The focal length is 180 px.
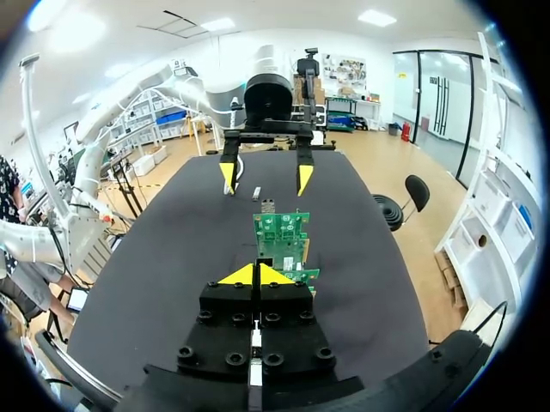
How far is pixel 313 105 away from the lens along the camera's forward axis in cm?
221.1

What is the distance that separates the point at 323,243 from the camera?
13.31 inches

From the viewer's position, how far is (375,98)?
330.9 centimetres

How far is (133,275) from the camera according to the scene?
29.2cm

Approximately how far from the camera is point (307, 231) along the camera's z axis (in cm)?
37.0

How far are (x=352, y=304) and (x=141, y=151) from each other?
4.207 m

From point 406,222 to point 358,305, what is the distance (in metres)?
1.563

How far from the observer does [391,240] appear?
1.020ft

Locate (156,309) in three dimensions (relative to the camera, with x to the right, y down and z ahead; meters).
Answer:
(-0.188, 0.193, 0.236)

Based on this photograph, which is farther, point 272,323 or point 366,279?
point 366,279

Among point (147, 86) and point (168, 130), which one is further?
point (168, 130)

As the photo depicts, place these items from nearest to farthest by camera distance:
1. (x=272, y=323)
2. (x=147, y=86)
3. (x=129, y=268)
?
(x=272, y=323) → (x=129, y=268) → (x=147, y=86)

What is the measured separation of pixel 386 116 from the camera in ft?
11.644

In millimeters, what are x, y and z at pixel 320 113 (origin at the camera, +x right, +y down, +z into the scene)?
(1111, -1705, 3159)

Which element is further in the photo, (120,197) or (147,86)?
(120,197)

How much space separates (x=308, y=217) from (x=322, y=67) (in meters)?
4.361

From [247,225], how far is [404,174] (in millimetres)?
2494

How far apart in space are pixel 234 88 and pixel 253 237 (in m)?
0.325

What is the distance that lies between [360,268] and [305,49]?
2647 mm

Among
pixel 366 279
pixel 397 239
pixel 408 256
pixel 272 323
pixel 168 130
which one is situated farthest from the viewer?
pixel 168 130

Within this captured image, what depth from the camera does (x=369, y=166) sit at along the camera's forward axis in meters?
2.120

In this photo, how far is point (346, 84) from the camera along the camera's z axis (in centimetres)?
326.6

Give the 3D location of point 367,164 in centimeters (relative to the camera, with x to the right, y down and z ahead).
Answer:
(143.7, -49.8, 218.6)
